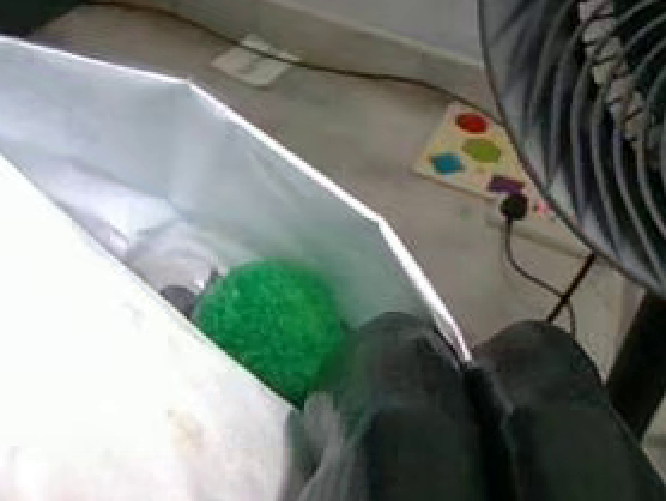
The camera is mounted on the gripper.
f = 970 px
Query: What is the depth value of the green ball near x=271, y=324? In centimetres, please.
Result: The camera is 10.9 centimetres from the green ball near x=271, y=324.
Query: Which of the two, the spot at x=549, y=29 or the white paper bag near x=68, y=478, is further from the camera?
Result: The spot at x=549, y=29 is the more distant one.
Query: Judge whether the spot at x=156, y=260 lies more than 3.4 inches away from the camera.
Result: yes
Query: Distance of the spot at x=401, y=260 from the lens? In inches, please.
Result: About 4.3 inches.
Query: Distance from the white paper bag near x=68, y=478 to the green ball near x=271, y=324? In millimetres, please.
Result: They're about 35 millimetres apart.
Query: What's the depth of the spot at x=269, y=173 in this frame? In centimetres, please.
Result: The spot at x=269, y=173 sits about 11.5 centimetres away.
